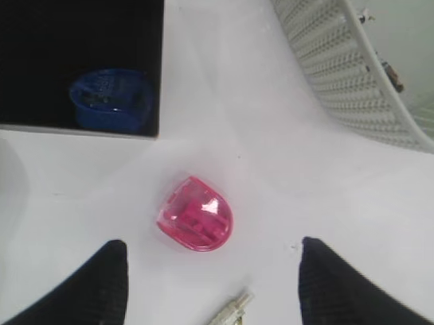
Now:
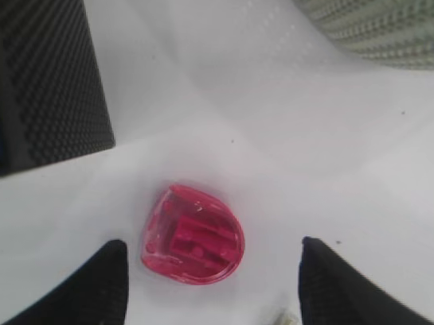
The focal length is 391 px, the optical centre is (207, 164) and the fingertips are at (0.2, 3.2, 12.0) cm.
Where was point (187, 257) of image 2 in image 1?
[190, 228]
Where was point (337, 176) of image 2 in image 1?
[307, 199]
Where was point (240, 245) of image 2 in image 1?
[229, 230]
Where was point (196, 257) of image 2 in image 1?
[196, 230]
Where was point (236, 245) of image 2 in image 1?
[226, 229]
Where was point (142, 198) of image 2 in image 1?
[167, 179]
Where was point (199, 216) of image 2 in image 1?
[205, 202]
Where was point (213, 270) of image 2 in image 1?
[206, 242]
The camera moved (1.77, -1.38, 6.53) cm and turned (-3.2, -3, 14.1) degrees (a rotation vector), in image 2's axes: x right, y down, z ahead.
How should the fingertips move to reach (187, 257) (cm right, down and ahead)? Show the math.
Same point in image 1: (190, 228)
Lens distortion: small
Without the rotation = (190, 228) rotated by (3.2, 3, -14.1) degrees = (224, 206)
Disparity in y = 206 - 257 = -51 px
Pixels from centre = 206 - 164 = 42 px
Depth = (focal length * move down - pixels from centre * move ahead) / disparity = (391 * (-1.38) - 42 * 6.53) / (-51) = (-539.58 - 274.26) / (-51) = -813.84 / (-51) = 16.0 cm
Right of the camera = (x - centre x) * depth / focal length = (187 - 207) * 16.0 / 391 = -0.8 cm
Down from the camera = (y - centre y) * depth / focal length = (257 - 164) * 16.0 / 391 = 3.8 cm
Offset = (right, down, depth) - fingertips = (-0.8, 3.8, 16.0) - (0.2, 3.2, 12.0) = (-1.0, 0.6, 4.0) cm
Would the fingertips close on that exact spot? no
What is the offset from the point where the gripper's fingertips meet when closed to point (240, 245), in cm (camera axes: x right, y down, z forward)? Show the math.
Same point in image 1: (229, 230)
Lens distortion: small
Without the rotation = (229, 230) rotated by (3.2, 3, -14.1) degrees = (262, 198)
Disparity in y = 198 - 245 = -47 px
Pixels from centre = 198 - 164 = 34 px
Depth = (focal length * move down - pixels from centre * move ahead) / disparity = (391 * (-1.38) - 34 * 6.53) / (-47) = (-539.58 - 222.02) / (-47) = -761.6 / (-47) = 16.2 cm
Right of the camera = (x - centre x) * depth / focal length = (240 - 207) * 16.2 / 391 = 1.4 cm
Down from the camera = (y - centre y) * depth / focal length = (245 - 164) * 16.2 / 391 = 3.4 cm
Offset = (right, down, depth) - fingertips = (1.4, 3.4, 16.2) - (0.2, 3.2, 12.0) = (1.2, 0.2, 4.2) cm
Would the fingertips close on that exact spot? no
